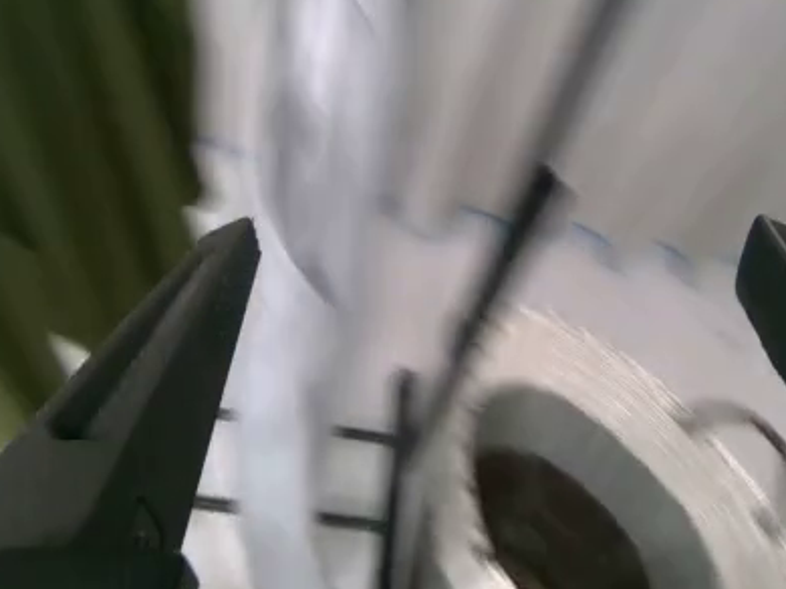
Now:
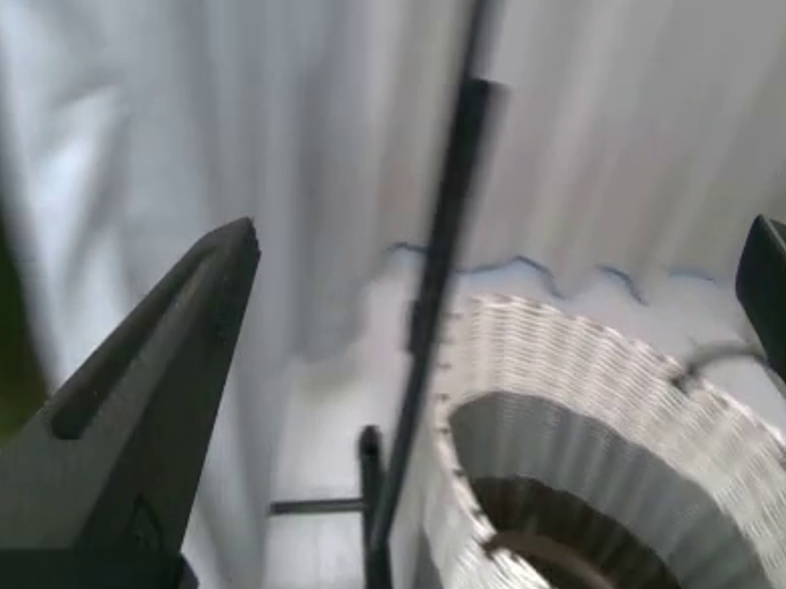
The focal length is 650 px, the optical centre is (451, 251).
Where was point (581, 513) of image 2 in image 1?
[585, 501]
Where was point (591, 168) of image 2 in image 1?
[671, 161]
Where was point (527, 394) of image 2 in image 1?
[555, 397]
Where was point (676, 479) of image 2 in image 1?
[671, 502]
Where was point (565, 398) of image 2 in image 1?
[588, 408]
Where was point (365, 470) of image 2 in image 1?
[396, 409]
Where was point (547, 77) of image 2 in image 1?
[643, 70]
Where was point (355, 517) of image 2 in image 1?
[381, 448]
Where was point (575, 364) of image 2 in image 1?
[602, 384]
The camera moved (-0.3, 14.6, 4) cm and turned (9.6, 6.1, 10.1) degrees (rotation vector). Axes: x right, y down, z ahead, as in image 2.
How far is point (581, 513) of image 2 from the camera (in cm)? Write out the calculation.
Same point in image 1: (585, 501)
Lens distortion: small
Corrected for the turn = (585, 501) rotated by (-9.6, -6.1, -10.1) degrees = (576, 605)
Parallax in y = 605 - 513 = 92 px
Pixels from centre = 605 - 251 = 354 px
Depth = (focal length · move down - pixels from centre · move ahead) / parallax = (650 · 14.6 - 354 · 4) / 92 = (9490 - 1416) / 92 = 8074 / 92 = 87.8 cm
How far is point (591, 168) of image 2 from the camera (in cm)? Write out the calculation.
Same point in image 1: (671, 161)
Lens distortion: small
Corrected for the turn = (671, 161) rotated by (-9.6, -6.1, -10.1) degrees = (585, 241)
Parallax in y = 241 - 168 = 73 px
Pixels from centre = 241 - 251 = -10 px
Depth = (focal length · move down - pixels from centre · move ahead) / parallax = (650 · 14.6 - (-10) · 4) / 73 = (9490 - (-40)) / 73 = 9530 / 73 = 130.5 cm
